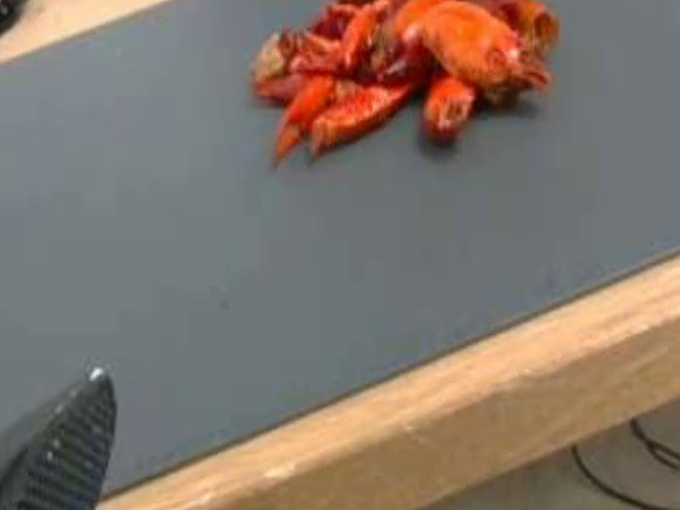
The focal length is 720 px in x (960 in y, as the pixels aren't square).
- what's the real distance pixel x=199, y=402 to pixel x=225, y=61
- 226 mm
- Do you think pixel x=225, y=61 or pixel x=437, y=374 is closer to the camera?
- Pixel x=437, y=374
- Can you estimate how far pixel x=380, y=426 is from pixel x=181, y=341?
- 69 mm
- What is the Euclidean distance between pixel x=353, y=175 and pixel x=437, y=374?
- 94 mm
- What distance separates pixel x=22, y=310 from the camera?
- 238 mm
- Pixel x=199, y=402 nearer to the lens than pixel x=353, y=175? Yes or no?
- Yes
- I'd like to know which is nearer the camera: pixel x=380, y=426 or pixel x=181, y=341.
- Pixel x=380, y=426
